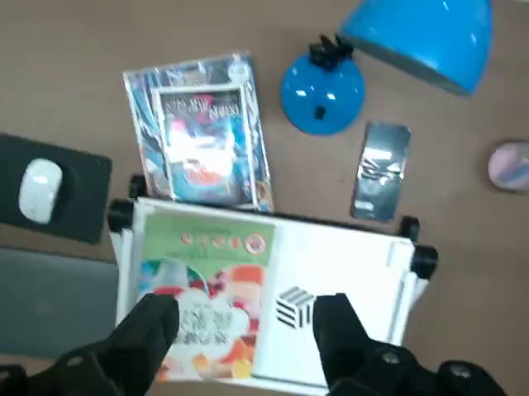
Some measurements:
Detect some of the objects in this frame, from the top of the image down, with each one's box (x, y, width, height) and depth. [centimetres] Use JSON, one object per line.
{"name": "blue round lid", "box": [281, 54, 84, 81], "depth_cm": 53.0}
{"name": "plastic-wrapped blue booklet", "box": [124, 54, 148, 157], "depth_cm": 51.7}
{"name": "black mouse pad", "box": [0, 132, 112, 112], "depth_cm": 57.2}
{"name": "pink round object", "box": [488, 142, 41, 50], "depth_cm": 51.4}
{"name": "white computer mouse", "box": [19, 158, 44, 66], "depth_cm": 54.4}
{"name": "colorful food flyer", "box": [140, 213, 134, 167], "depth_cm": 43.5}
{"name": "gray laptop", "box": [0, 248, 118, 110], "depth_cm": 59.3}

